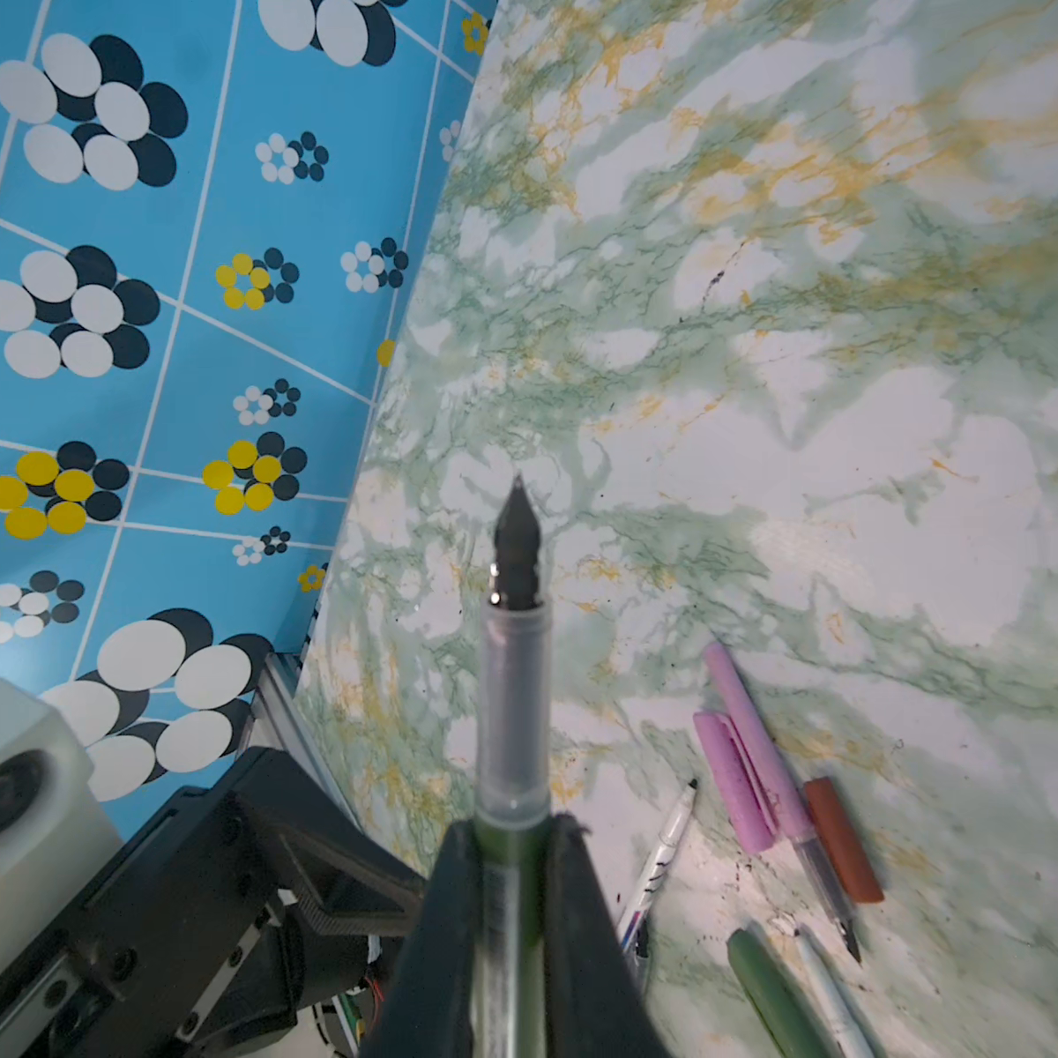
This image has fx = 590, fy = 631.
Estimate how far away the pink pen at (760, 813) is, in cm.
25.1
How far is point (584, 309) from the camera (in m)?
0.387
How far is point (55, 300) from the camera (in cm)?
46.9
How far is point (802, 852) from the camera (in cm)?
24.2
